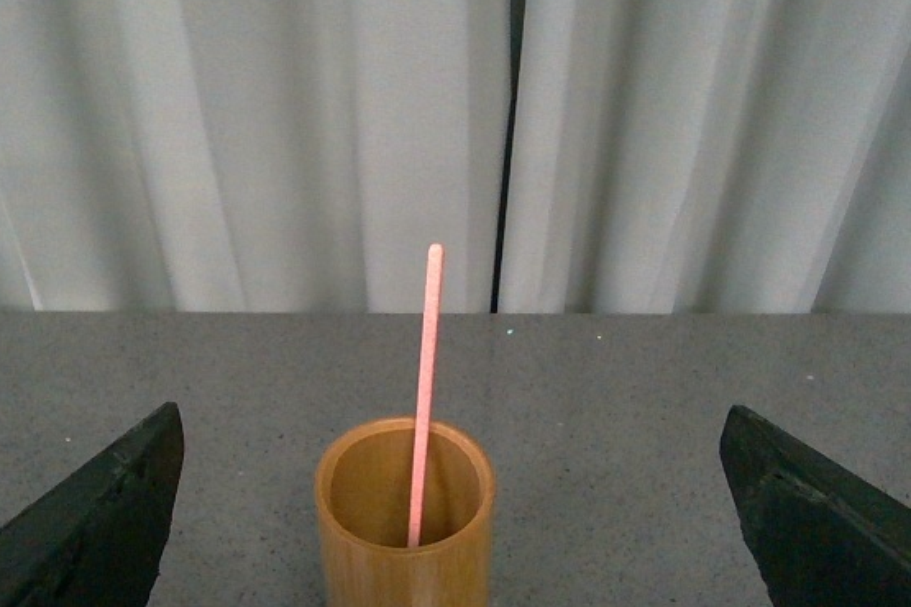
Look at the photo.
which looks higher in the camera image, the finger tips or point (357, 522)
The finger tips.
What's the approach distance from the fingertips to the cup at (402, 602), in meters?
0.090 meters.
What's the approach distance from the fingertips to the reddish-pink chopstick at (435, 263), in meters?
0.193 meters.
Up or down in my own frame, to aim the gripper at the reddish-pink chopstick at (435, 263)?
Down.
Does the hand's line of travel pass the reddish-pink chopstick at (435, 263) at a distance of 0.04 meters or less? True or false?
False.
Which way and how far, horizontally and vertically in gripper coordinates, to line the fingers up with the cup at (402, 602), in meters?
Left: 0.002 meters, then down: 0.183 meters.
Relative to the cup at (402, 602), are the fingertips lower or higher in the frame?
Higher.
